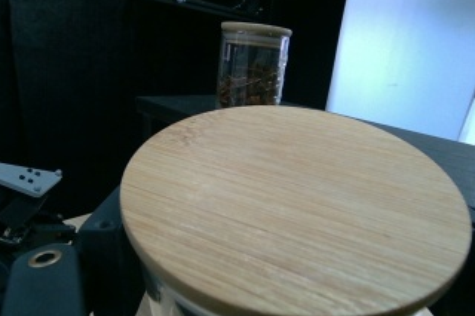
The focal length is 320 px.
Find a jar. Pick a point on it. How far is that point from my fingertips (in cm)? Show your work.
Where the fingertips would meet: at (268, 187), depth ≈ 11.2 cm
Jar: at (256, 43), depth ≈ 28.9 cm
Ahead = object depth − fingertip depth = 28.9 − 11.2 = 17.7 cm
Right of the fingertips ≈ 0.3 cm
Down from the fingertips ≈ -11.8 cm
Distance = √(ahead² + right² + down²) = √(17.7² + 0.3² + (-11.8)²) = 21.3 cm
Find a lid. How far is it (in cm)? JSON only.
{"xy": [239, 27], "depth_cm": 28.5}
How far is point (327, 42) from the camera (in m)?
1.586
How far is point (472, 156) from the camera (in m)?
0.276
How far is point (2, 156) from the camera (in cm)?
103.8
